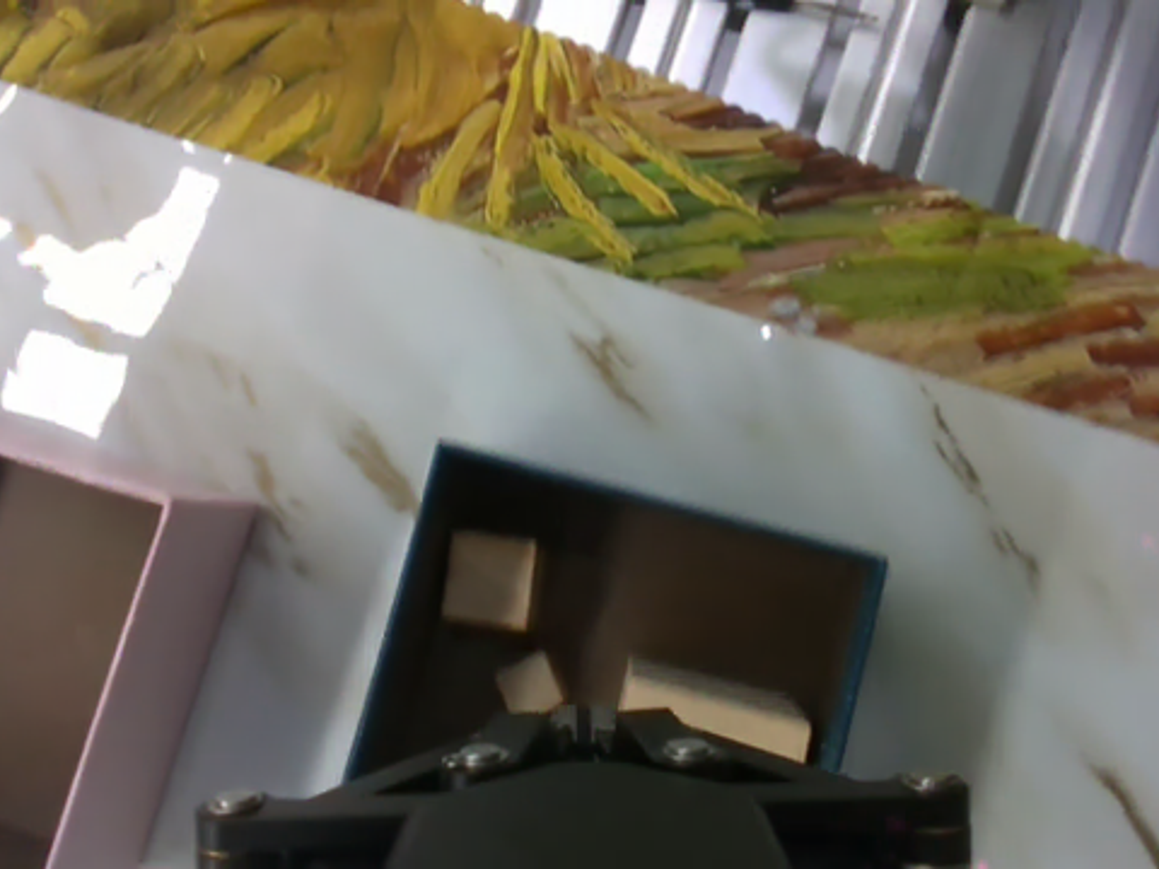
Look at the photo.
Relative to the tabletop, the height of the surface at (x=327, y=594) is 0.0 inches.
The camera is 16.3 inches above the tabletop.
